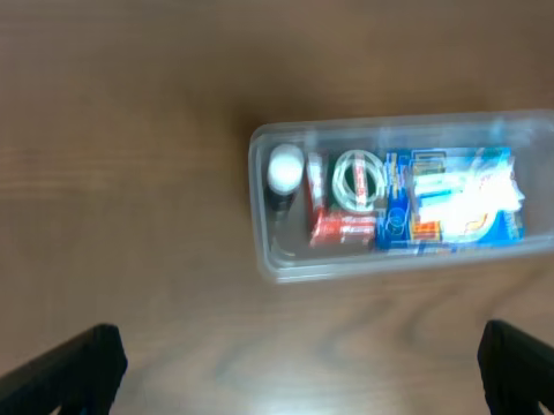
1. At what distance from the camera does the spot at (x=84, y=100) appear? I need it in centimeters.
approx. 44.3 centimeters
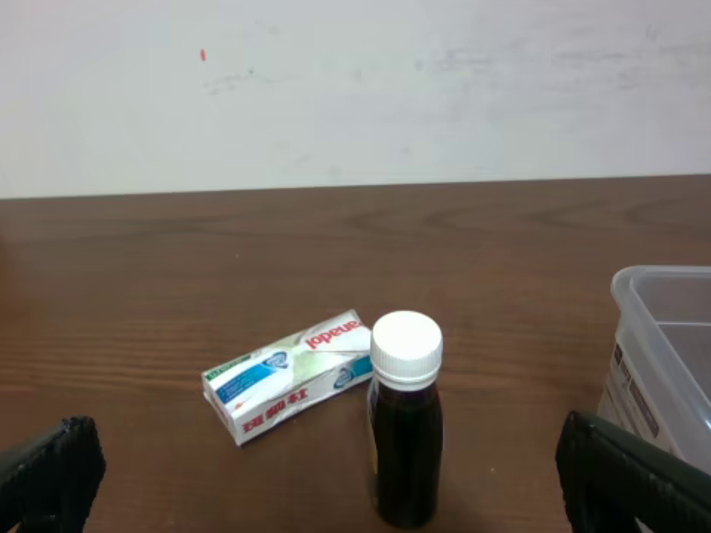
2. At what distance from the camera does the spot at (x=227, y=465) appear? I need it in centimeters.
approx. 27.5 centimeters
